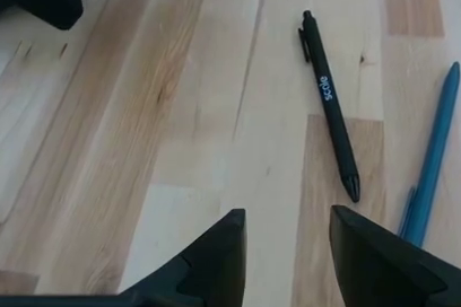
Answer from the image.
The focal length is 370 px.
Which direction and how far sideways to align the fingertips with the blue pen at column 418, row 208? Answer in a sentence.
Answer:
Taken left-right from the claw, the blue pen at column 418, row 208 is located 7.7 cm to the right.
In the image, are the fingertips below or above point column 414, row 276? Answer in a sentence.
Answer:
The fingertips appear above point column 414, row 276 in the image.
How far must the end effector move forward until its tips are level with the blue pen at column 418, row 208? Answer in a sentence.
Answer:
Looking down the gripper's axis, the fingertips are behind the blue pen at column 418, row 208 by 7.6 cm.
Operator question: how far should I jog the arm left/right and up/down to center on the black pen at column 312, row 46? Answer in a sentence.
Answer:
Before approaching the black pen at column 312, row 46, the arm must first move 3.0 cm to the right and 4.2 cm up.
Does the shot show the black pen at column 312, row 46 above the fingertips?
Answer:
Yes.
